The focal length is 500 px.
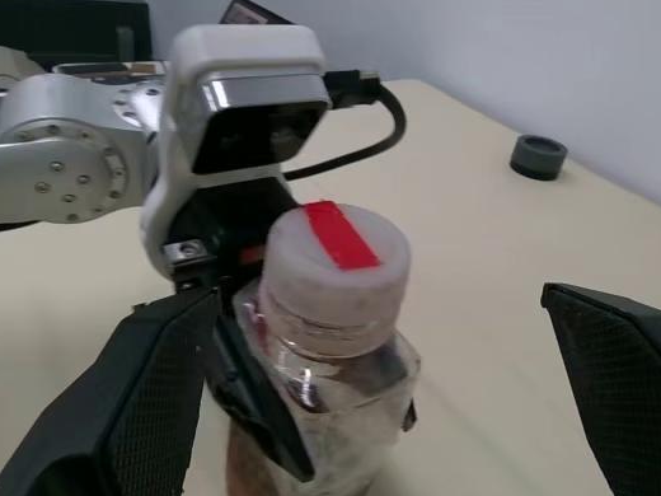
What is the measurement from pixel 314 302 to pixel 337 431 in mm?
42

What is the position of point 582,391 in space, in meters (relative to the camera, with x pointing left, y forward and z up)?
(-0.045, 0.089, -0.026)

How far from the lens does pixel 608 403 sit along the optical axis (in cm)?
8.0

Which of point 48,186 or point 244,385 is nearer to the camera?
point 244,385

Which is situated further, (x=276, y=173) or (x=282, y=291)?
(x=276, y=173)

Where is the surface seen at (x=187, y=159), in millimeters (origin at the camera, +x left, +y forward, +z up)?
(51, 180, 31)

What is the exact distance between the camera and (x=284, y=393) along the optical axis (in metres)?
0.14

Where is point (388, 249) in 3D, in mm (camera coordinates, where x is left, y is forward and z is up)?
(-16, 139, -1)

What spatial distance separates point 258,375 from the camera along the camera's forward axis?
14.6 cm

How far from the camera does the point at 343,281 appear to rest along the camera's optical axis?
5.03 inches

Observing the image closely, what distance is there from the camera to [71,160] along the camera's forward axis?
8.54 inches

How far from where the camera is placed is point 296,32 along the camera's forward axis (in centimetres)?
16.7

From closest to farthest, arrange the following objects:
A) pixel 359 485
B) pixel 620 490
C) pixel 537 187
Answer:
pixel 620 490, pixel 359 485, pixel 537 187

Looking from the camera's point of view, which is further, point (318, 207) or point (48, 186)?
point (48, 186)

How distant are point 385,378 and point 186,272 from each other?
0.09 metres

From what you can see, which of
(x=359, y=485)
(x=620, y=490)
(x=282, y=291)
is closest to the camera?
(x=620, y=490)

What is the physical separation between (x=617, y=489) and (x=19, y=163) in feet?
0.76

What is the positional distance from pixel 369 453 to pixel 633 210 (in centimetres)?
55.4

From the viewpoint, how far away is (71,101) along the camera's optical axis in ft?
0.72

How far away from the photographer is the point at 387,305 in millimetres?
135

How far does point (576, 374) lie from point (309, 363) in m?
0.07

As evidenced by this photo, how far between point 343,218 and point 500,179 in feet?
1.65

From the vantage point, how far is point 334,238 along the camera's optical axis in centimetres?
14.0
